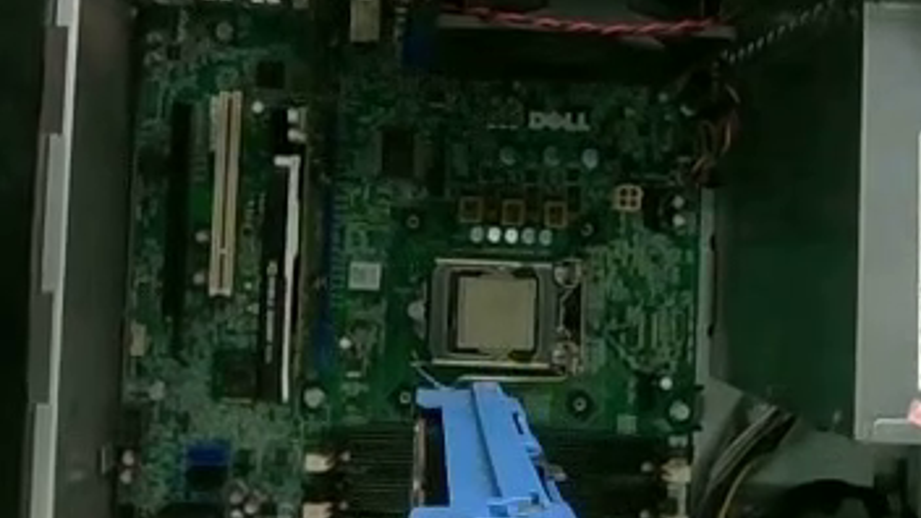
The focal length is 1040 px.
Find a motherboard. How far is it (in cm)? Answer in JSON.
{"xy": [367, 226], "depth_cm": 44.3}
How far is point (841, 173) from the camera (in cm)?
32.3
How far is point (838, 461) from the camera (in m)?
0.45
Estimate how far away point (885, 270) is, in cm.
30.7
